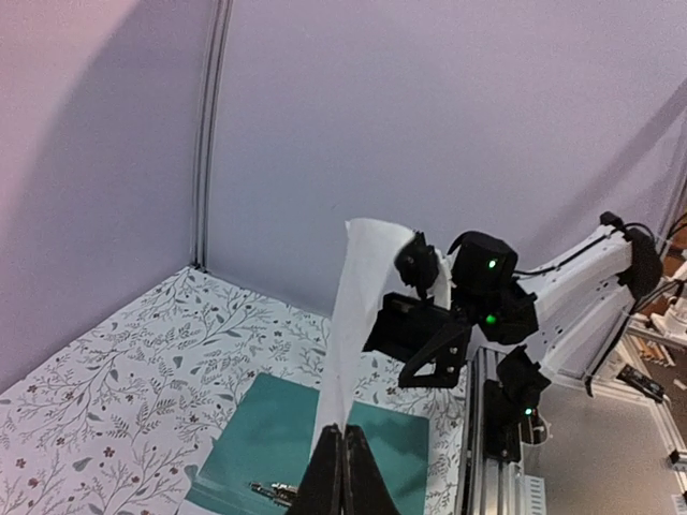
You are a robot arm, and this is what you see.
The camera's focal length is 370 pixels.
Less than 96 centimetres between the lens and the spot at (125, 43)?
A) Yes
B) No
A)

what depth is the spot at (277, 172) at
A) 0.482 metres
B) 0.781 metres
B)

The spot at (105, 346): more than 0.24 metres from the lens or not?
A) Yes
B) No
A)

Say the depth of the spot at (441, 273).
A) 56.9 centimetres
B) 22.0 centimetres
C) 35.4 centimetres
C)

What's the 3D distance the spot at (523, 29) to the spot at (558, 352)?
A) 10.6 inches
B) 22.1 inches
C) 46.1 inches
B)

